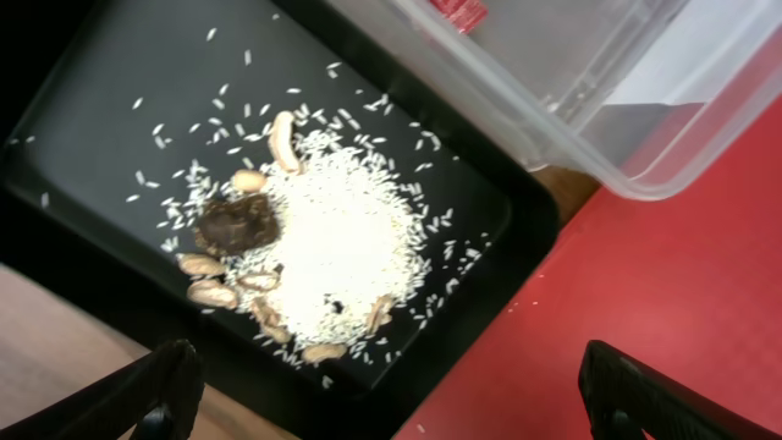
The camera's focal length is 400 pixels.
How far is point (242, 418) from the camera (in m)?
0.25
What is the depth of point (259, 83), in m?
0.21
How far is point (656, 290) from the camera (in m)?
0.26
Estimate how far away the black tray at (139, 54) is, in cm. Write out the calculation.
Physical size ≈ 26.3 cm
Edges: (55, 68), (486, 325)
Apparent size = √((486 - 55)² + (325 - 68)²) = 502 px
Depth = focal length × physical size / apparent size = 400 × 26.3 / 502 = 21.0 cm
